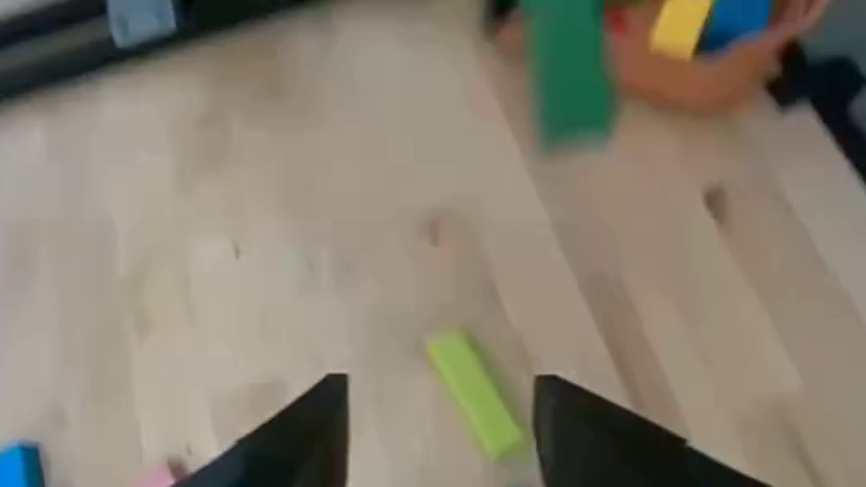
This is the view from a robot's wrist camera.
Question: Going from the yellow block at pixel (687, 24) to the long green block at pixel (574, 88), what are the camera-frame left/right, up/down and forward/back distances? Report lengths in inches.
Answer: Left: 6.3 inches, down: 5.7 inches, back: 9.8 inches.

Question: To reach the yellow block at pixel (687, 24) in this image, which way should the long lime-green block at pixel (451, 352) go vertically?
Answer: Up.

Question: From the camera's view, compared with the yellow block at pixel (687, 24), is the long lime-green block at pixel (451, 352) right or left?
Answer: Left.

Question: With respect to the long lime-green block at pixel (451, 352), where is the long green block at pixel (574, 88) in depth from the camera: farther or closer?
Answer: Closer.

